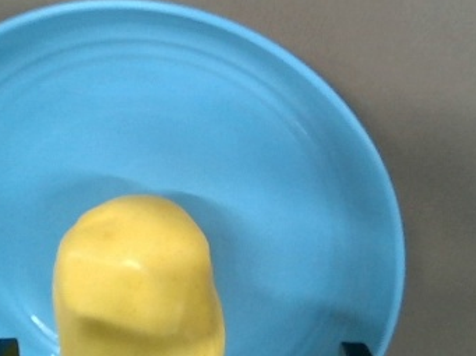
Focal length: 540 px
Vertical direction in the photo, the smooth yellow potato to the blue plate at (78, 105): up.
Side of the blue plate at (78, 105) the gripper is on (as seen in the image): right
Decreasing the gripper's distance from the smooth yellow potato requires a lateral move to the left.
